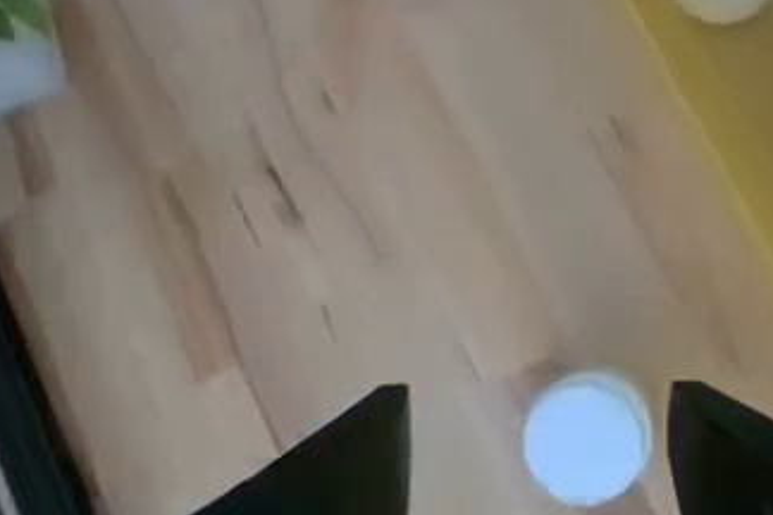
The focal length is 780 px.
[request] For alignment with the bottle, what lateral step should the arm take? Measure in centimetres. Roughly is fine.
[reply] 2 cm right or so.
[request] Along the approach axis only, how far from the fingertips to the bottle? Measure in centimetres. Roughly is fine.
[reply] The bottle: 10 cm.
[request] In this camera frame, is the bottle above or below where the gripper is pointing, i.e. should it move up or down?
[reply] In the picture, down.
